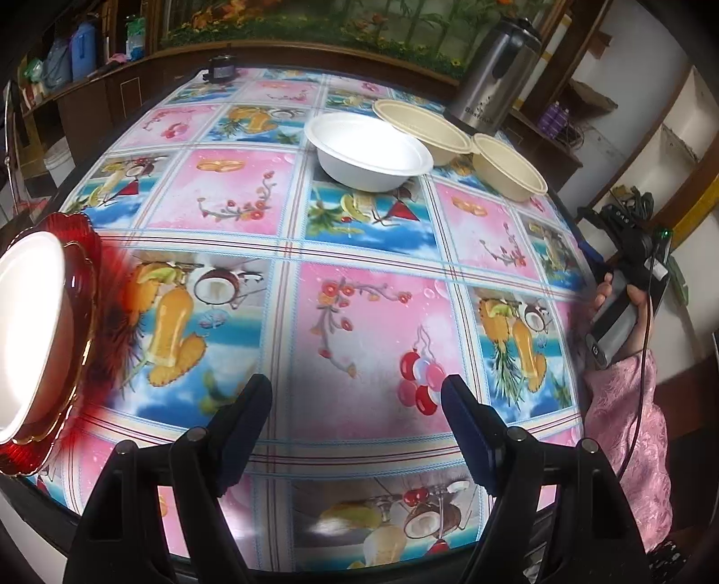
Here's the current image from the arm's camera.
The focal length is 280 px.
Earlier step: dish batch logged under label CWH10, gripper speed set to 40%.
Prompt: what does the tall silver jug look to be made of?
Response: It looks like shiny metal, probably stainless steel, with a black top.

Prompt: Checking: how far is point (157, 348) from my camera right now (m)? Leave out the unit.
Response: 0.139

Prompt: farther from camera: the white bowl @ (369, 153) or point (439, 536)?
Response: white bowl @ (369, 153)

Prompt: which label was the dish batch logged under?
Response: The dish batch was logged under CWH10.

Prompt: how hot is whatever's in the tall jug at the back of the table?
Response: Can't tell from a photo how hot the jug's contents are, or whether there's anything in it.

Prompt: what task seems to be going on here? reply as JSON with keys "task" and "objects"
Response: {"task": "arranging or stacking dishes on a table", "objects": ["bowls", "red plates"]}

Prompt: Measure the straight-line distance from the white bowl @ (369, 153) to point (378, 498). (in m) Leave out the unit.
Response: 0.320

